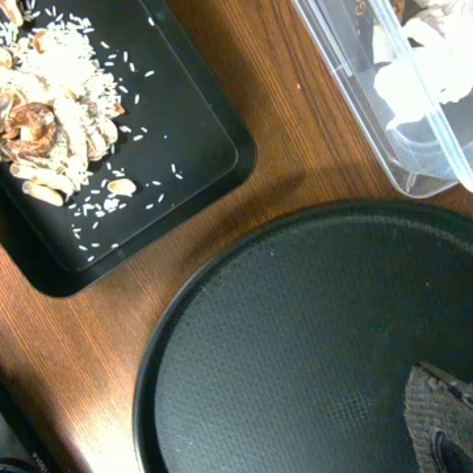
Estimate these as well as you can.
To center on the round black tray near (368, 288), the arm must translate right.
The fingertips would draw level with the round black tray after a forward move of 22 centimetres.
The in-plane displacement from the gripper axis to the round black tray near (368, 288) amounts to 13 centimetres to the right and 12 centimetres down.
